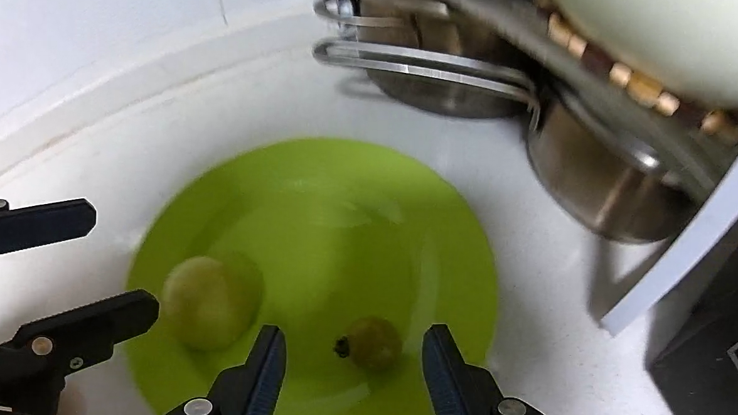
Regarding the picture, is the green plate located at 349,230 down or up from the small brownish-yellow round fruit located at 371,341?
a) up
b) down
a
Quick one: the small brownish-yellow round fruit located at 371,341 narrower than 6 cm?
a) No
b) Yes
b
